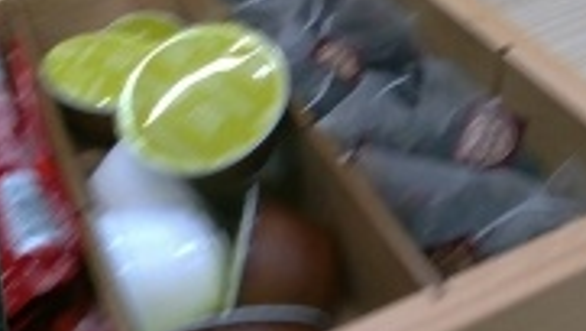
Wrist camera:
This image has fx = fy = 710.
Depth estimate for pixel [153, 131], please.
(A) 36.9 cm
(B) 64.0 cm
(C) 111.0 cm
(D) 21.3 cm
(D)
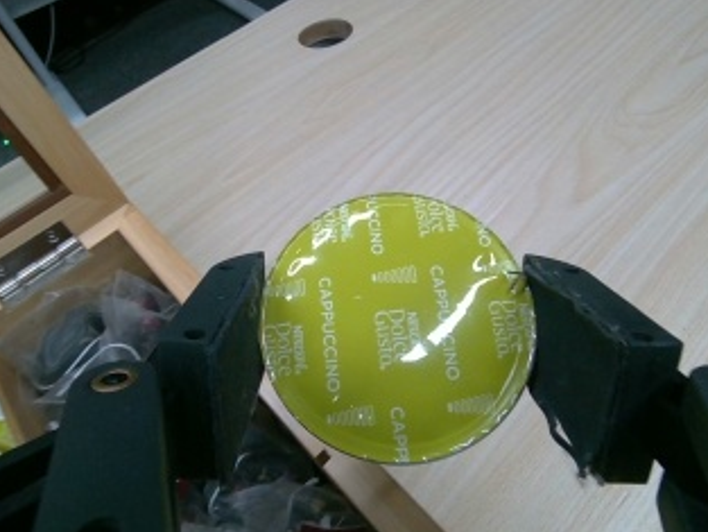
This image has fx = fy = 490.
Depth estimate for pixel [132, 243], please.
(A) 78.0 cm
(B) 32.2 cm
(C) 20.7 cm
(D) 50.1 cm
(C)
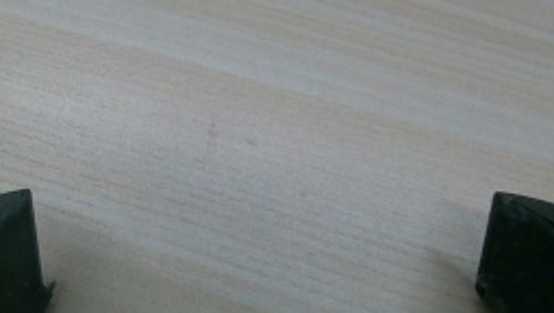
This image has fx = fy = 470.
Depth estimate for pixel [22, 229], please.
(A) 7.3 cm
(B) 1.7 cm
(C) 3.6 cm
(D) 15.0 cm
(A)
